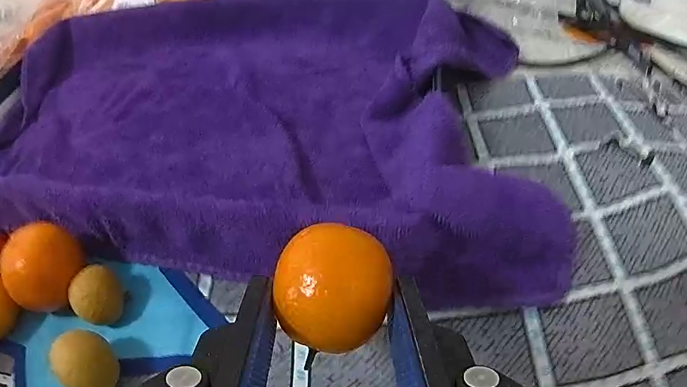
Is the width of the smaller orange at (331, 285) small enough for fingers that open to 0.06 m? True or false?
True
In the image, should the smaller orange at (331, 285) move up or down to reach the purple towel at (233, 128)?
up
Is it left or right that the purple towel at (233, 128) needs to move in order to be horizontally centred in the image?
right
